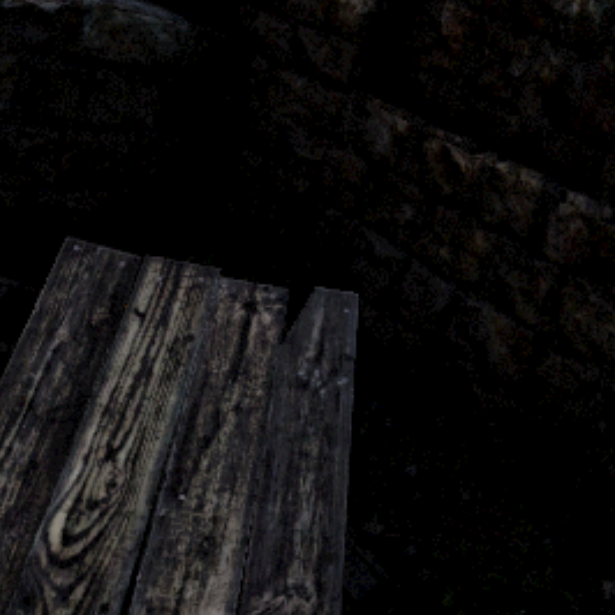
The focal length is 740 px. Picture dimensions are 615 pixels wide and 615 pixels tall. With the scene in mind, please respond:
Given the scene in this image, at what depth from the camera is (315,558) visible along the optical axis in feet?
9.89

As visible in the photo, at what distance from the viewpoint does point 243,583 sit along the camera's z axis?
2.94m

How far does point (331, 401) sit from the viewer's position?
3.38 metres

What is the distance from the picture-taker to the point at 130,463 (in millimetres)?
3144

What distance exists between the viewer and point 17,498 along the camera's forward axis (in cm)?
306

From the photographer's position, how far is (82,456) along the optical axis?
3.14 metres

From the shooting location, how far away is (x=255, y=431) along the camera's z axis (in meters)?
3.28

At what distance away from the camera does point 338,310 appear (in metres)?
3.65
